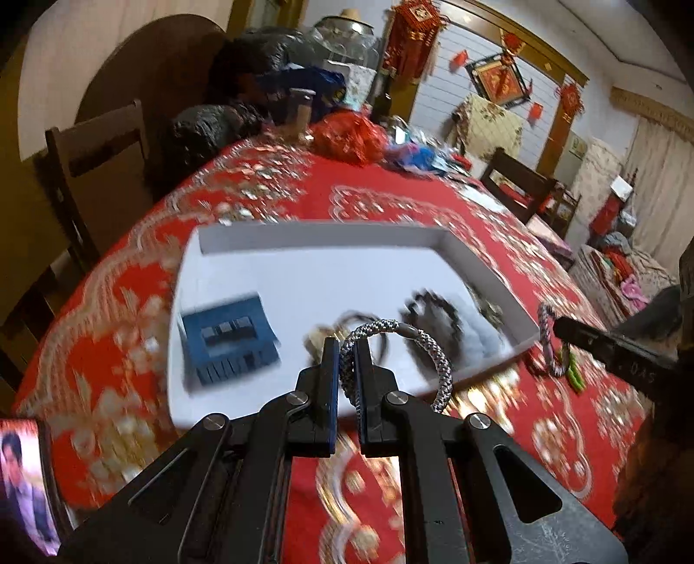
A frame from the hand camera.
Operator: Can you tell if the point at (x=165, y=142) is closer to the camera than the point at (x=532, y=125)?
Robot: yes
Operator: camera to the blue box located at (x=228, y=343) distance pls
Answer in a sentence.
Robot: The blue box located at (x=228, y=343) is at a depth of 17.2 cm.
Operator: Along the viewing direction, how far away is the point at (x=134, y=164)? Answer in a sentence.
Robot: The range from the camera to the point at (x=134, y=164) is 57.0 cm.
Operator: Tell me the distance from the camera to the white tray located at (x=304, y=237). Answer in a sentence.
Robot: The white tray located at (x=304, y=237) has a depth from the camera of 30.6 cm.
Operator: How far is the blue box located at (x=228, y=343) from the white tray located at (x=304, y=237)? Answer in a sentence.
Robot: From the blue box located at (x=228, y=343) to the white tray located at (x=304, y=237) it is 16.8 cm.
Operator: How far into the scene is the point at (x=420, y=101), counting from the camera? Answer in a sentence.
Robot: The point at (x=420, y=101) appears at a camera distance of 221.1 cm.
